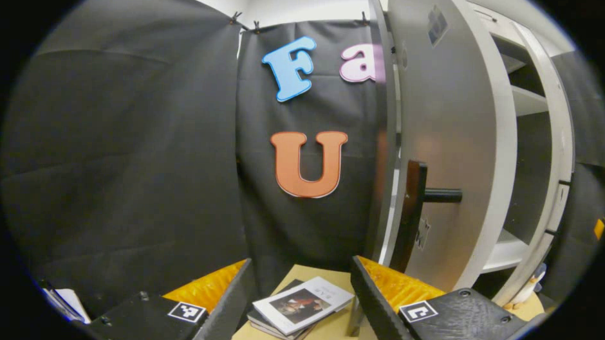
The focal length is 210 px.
Estimate the camera's range to the point at (356, 63). Answer in a sentence.
By my estimate, the point at (356, 63) is 0.790 meters from the camera.
In this image, is the point at (306, 109) over 0.5 meters away from the camera? Answer yes or no.
yes
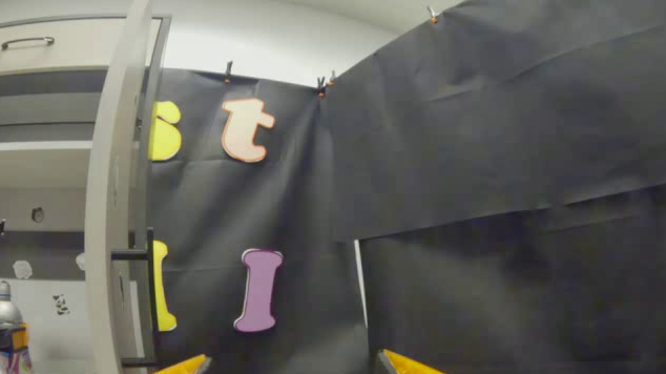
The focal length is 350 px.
Estimate the camera's range to the point at (288, 117). Answer in a sentence.
By my estimate, the point at (288, 117) is 1.276 meters from the camera.
In this image, is the point at (424, 277) over 0.4 meters away from the camera? Answer yes or no.
yes
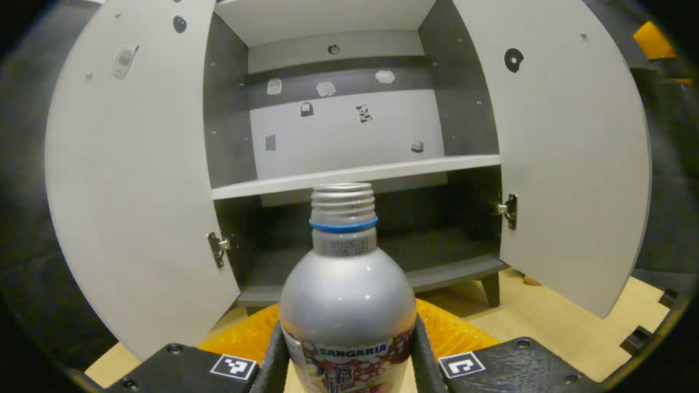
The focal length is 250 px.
Estimate the camera's range to the point at (195, 72). Answer in a sentence.
By my estimate, the point at (195, 72) is 0.270 meters from the camera.
In this image, is the point at (532, 63) over 0.1 meters away from the camera? Answer yes or no.
yes
